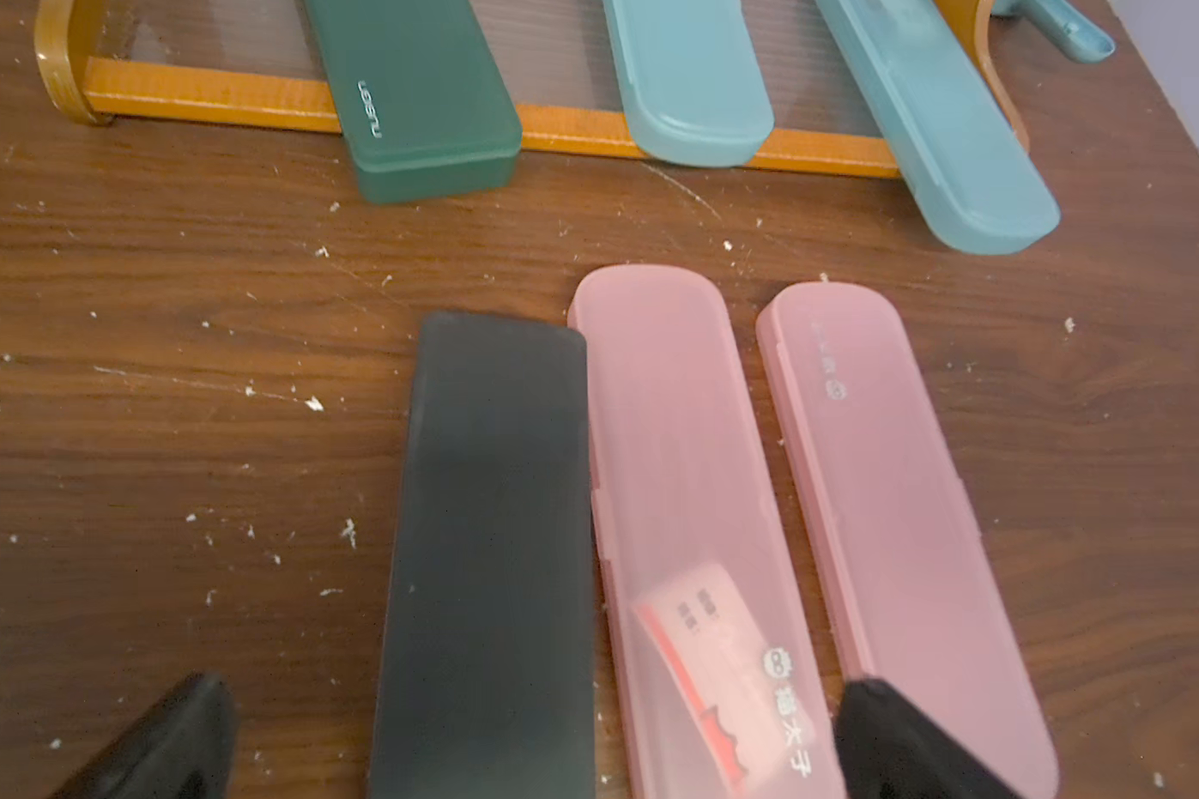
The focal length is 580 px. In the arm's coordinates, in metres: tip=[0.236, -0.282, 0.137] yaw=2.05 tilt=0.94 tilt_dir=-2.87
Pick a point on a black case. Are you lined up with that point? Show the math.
Black case: at (484, 730)
Spot straight below the gripper: (467, 673)
Gap right in the picture ~ 0.006 m
Gap up in the picture ~ -0.014 m
Picture right, in the arm's axes = (cos(yaw), sin(yaw)) = (cos(2.05), sin(2.05)) = (-0.461, 0.887)
Picture up, in the arm's axes = (-sin(yaw), cos(yaw)) = (-0.887, -0.461)
Move = gap right * picture right + gap up * picture up = 0.006 * (-0.461, 0.887) + (-0.014) * (-0.887, -0.461) = (0.010, 0.012) m
Goal = tip + move = (0.236, -0.282) + (0.010, 0.012) = (0.246, -0.270) m
Length of the move = sqrt(0.010**2 + 0.012**2) = 0.016 m
Lined up (within 0.02 m)? 0.016 < 0.02, so yes
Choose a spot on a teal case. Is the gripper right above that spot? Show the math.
Teal case: at (684, 54)
Spot straight below the gripper: (467, 673)
Gap right in the picture ~ 0.092 m
Gap up in the picture ~ 0.264 m
Picture right, in the arm's axes = (cos(yaw), sin(yaw)) = (cos(2.05), sin(2.05)) = (-0.461, 0.887)
Picture up, in the arm's axes = (-sin(yaw), cos(yaw)) = (-0.887, -0.461)
Move = gap right * picture right + gap up * picture up = 0.092 * (-0.461, 0.887) + 0.264 * (-0.887, -0.461) = (-0.277, -0.040) m
Goal = tip + move = (0.236, -0.282) + (-0.277, -0.040) = (-0.041, -0.322) m
Length of the move = sqrt((-0.277)**2 + (-0.040)**2) = 0.280 m
Lined up (within 0.02 m)? 0.280 >= 0.02, so no
